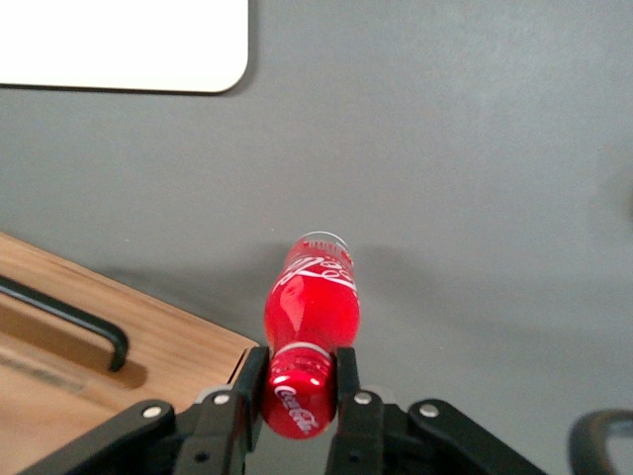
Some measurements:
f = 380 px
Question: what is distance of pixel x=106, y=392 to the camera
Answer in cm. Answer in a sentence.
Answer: The depth of pixel x=106, y=392 is 27.5 centimetres.

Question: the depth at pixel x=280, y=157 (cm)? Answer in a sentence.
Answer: The distance from the camera to pixel x=280, y=157 is 38.8 centimetres.

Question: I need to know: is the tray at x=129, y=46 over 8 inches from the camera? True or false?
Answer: True

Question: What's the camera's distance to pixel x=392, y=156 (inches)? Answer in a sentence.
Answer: The camera sees pixel x=392, y=156 at a depth of 15.1 inches.

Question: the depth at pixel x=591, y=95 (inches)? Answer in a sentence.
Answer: The range from the camera to pixel x=591, y=95 is 14.4 inches.

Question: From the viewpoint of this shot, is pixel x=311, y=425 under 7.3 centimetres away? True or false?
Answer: False

